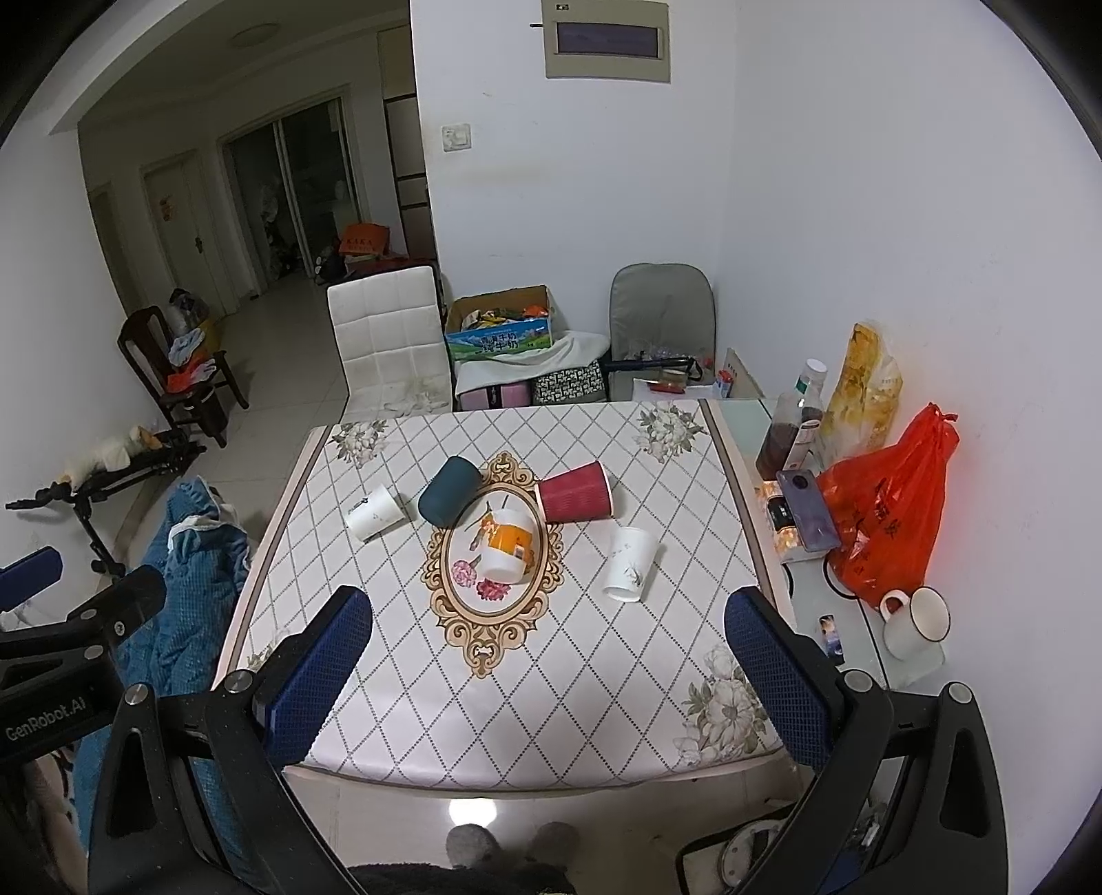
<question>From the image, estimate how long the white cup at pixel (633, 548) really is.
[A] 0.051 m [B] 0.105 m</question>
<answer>B</answer>
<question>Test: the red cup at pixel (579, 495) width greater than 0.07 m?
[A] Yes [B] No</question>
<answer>A</answer>
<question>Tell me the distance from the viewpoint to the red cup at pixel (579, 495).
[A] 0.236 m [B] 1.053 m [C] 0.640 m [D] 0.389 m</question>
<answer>C</answer>
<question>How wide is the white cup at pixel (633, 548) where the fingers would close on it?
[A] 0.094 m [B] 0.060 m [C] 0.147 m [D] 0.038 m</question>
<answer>B</answer>
